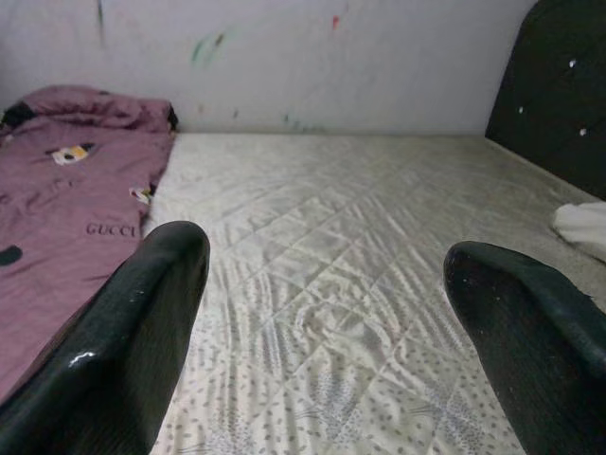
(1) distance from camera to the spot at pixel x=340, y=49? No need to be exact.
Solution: Estimated at 131 cm.
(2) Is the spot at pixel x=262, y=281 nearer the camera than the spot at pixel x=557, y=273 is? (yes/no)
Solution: No
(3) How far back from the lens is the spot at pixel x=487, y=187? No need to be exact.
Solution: About 116 cm from the camera.
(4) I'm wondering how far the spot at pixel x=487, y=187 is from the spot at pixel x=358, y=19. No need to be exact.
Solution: The distance is about 69 cm.
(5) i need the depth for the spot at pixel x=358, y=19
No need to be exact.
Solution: Looks like 128 cm.
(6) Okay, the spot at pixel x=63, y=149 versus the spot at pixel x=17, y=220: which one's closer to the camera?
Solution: The spot at pixel x=17, y=220 is nearer the lens.
